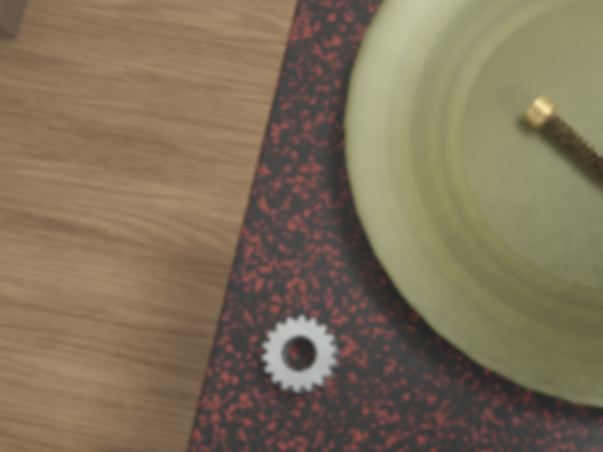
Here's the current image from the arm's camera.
the bolt at [573, 141] z-depth: 33.1 centimetres.
dist the bolt at [573, 141] to the gear at [284, 344]: 14.0 centimetres.
the gear at [284, 344] depth (from camera): 32.7 centimetres.
dist pixel [150, 5] to pixel [424, 293]: 105.4 centimetres.
farther object (pixel [331, 383] | pixel [122, 61]): Pixel [122, 61].
